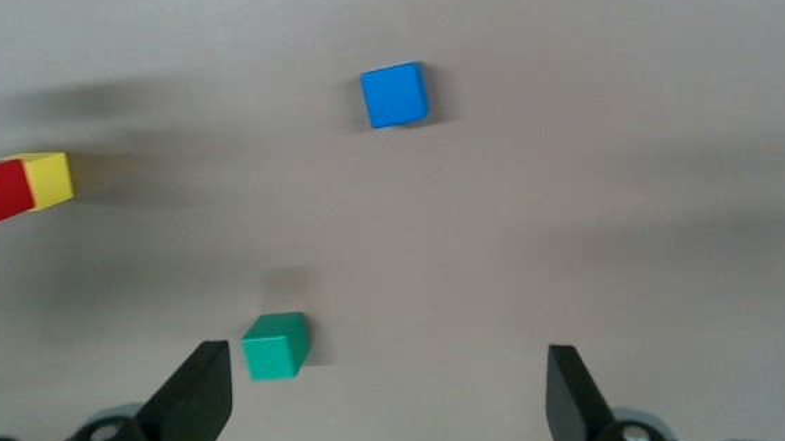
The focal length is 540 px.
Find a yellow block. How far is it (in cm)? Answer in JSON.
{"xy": [47, 174], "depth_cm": 54.0}
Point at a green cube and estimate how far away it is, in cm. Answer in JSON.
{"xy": [277, 340], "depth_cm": 54.0}
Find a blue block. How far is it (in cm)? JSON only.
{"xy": [396, 100], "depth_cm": 46.9}
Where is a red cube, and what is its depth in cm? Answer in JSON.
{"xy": [7, 198], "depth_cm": 49.4}
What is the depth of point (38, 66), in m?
0.54
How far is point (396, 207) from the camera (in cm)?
54.5
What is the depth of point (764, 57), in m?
0.48
